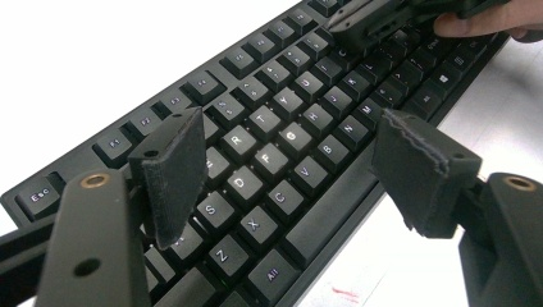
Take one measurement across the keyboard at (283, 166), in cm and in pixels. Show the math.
Physical span ~ 13.1 cm
Edge pixels: (213, 58), (337, 249)
Span in pixels = sqrt((337 - 213)**2 + (249 - 58)**2) = 228 px
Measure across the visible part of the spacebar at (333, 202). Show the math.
Physical span ~ 1.6 cm
Edge pixels: (324, 194), (348, 215)
Span in pixels = sqrt((348 - 324)**2 + (215 - 194)**2) = 32 px
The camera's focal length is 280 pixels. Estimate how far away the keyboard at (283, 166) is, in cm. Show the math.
Distance from the camera = focal length * physical span / span in pixels = 280 * 13.1 / 228 = 16.1 cm
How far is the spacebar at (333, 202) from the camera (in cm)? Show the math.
Distance from the camera = focal length * physical span / span in pixels = 280 * 1.6 / 32 = 14.0 cm
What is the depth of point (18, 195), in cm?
12.3
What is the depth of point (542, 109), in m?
0.205
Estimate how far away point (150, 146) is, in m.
0.080
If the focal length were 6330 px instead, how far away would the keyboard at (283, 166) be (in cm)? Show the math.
Distance from the camera = focal length * physical span / span in pixels = 6330 * 13.1 / 228 = 363.7 cm
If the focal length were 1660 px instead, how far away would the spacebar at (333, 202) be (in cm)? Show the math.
Distance from the camera = focal length * physical span / span in pixels = 1660 * 1.6 / 32 = 83.0 cm
